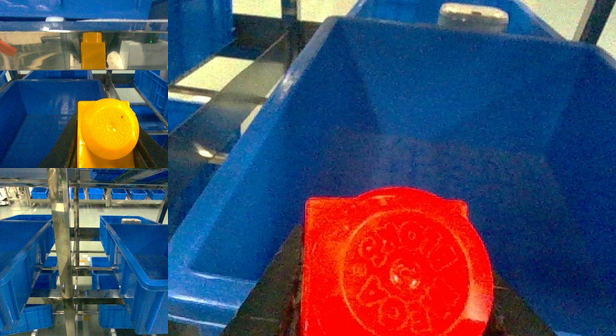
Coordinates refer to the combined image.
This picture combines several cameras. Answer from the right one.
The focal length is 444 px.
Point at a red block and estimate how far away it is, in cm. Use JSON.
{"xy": [393, 282], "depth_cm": 7.1}
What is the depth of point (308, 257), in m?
0.071
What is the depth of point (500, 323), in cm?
6.7
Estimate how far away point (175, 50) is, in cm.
82.3
